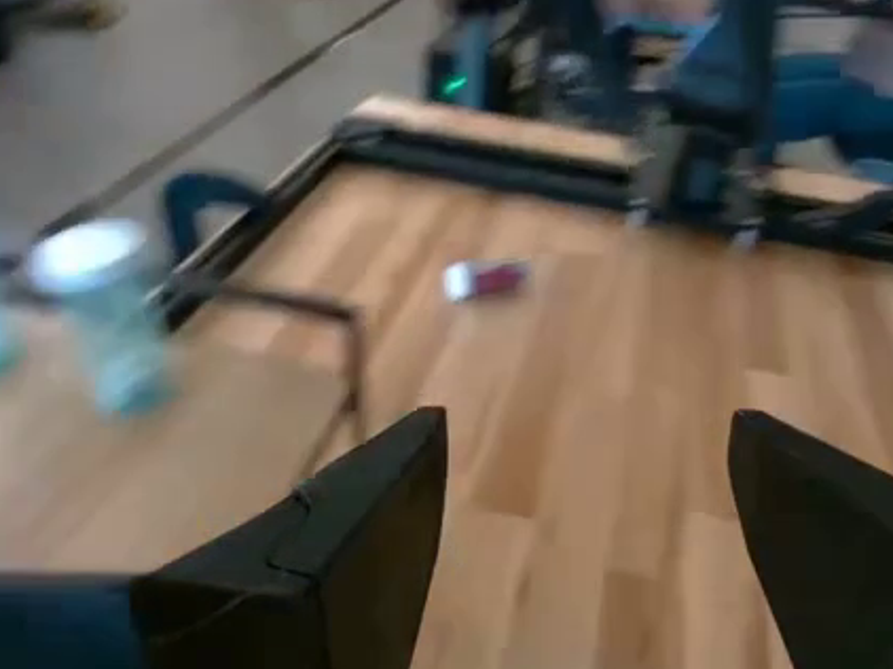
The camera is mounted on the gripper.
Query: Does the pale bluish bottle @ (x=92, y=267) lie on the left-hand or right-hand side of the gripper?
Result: left
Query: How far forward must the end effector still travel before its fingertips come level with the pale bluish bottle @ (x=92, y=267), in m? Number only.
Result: 0.100
